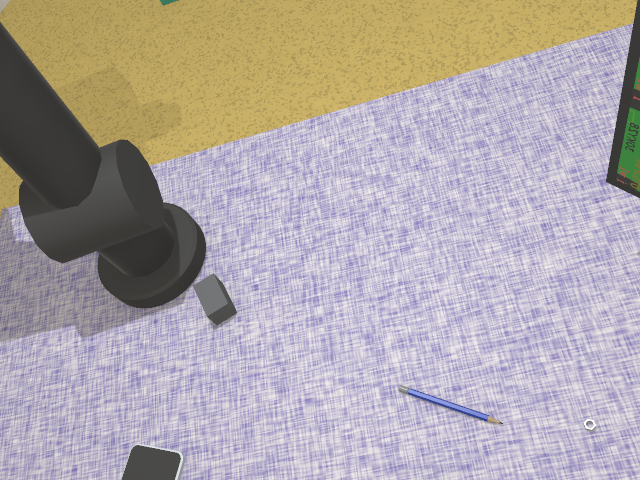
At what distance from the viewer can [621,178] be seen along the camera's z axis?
0.60 meters

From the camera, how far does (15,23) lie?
2.91 metres

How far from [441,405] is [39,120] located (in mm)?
492

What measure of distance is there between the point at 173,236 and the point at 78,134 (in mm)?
209

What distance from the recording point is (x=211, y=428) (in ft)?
2.42

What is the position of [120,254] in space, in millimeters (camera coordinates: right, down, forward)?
(-238, 17, 773)

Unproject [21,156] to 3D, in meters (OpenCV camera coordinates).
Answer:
(-0.293, -0.082, 0.637)

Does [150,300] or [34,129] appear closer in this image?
[34,129]

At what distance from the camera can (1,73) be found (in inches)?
22.95

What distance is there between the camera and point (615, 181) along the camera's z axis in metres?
0.61

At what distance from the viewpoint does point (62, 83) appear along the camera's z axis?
2610mm

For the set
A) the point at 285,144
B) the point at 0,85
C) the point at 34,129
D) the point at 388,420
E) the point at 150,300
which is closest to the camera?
the point at 0,85

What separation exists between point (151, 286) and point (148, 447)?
193mm

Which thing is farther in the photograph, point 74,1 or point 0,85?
point 74,1

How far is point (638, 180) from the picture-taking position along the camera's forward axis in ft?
1.91

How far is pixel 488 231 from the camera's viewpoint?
759 mm

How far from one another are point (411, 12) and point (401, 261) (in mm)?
1711

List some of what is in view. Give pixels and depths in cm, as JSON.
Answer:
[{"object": "block", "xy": [214, 299], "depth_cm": 78.4}]
